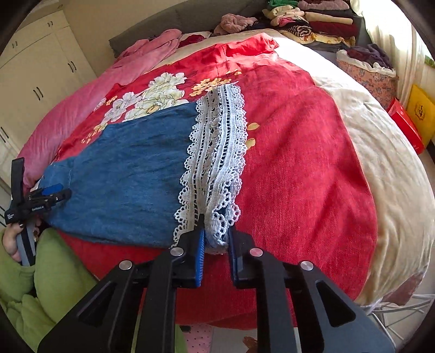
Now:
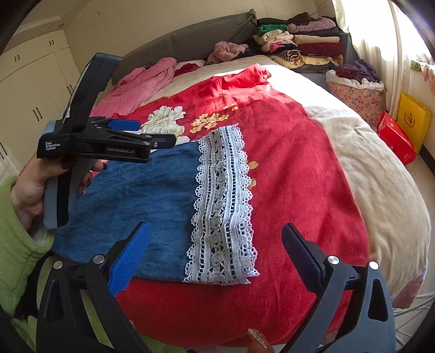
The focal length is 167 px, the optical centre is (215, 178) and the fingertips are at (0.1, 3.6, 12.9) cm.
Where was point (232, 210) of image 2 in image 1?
[221, 165]
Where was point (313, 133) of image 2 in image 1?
[320, 99]
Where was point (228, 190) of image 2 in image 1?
[220, 144]
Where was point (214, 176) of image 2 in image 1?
[208, 133]
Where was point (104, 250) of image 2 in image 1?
[94, 217]
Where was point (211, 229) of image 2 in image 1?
[202, 189]
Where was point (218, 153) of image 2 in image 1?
[215, 111]
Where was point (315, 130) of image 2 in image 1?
[323, 97]
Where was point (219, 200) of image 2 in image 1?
[210, 156]
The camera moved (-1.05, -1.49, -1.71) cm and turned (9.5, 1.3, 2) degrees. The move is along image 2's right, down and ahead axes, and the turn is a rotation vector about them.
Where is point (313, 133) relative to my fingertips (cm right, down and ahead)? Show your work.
In image 1: (320, 99)
Lens distortion: too large to triangulate
Depth ≈ 22.3 cm
Right of the camera ≈ 15.2 cm
Down from the camera ≈ -7.0 cm
From the fingertips = (right, down, depth) - fingertips = (15.2, -7.0, 22.3) - (0.1, 3.6, 12.9) = (15.1, -10.6, 9.4) cm
Is that point where the fingertips would close? no
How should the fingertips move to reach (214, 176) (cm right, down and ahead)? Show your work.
In image 1: (208, 133)
Lens distortion: small
With the camera's turn undone = (208, 133) rotated by (-9.5, -1.3, -2) degrees = (203, 162)
Shift in y = 162 - 176 = -14 px
Pixels from centre = 162 - 178 = -16 px
Depth = (focal length × move down - pixels from centre × move ahead) / shift = (167 × (-1.49) - (-16) × (-1.71)) / (-14) = (-248.83 - 27.36) / (-14) = -276.19 / (-14) = 19.7 cm
Right of the camera = (x - centre x) × depth / focal length = (214 - 215) × 19.7 / 167 = -0.1 cm
Down from the camera = (y - centre y) × depth / focal length = (176 - 178) × 19.7 / 167 = -0.2 cm
From the fingertips = (right, down, depth) - fingertips = (-0.1, -0.2, 19.7) - (0.1, 3.6, 12.9) = (-0.2, -3.8, 6.8) cm
Is that point where the fingertips would close? no
